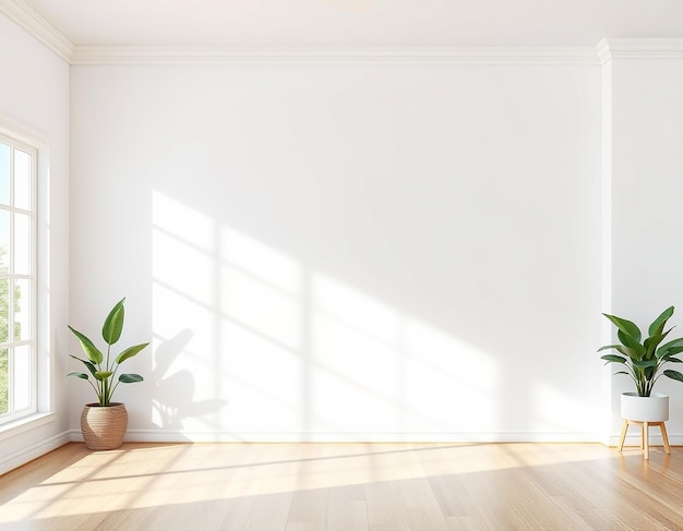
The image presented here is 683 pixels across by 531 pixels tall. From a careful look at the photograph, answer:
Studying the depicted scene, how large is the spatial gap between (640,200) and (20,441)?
4176mm

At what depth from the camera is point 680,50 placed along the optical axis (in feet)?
15.9

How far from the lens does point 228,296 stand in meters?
5.05

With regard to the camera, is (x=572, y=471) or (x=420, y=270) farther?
(x=420, y=270)

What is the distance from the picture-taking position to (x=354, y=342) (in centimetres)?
504

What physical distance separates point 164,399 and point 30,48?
240 centimetres

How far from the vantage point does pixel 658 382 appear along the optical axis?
16.1ft

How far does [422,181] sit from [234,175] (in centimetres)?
129

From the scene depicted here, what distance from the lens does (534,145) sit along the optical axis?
199 inches

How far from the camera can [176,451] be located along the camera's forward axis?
4.70 meters

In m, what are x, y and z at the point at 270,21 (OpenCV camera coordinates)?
(-0.44, -1.51, 4.57)

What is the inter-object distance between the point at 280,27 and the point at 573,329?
2783mm

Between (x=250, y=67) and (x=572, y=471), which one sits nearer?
(x=572, y=471)

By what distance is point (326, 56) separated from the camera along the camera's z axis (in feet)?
16.5

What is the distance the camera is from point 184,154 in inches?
200

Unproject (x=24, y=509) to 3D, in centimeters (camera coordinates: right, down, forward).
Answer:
(-148, 114, 345)

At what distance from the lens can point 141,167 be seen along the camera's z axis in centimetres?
508

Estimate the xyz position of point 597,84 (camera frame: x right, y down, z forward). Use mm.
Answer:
(1750, -1239, 5051)

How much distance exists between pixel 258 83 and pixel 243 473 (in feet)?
8.51

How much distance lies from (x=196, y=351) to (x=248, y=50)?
2083 millimetres
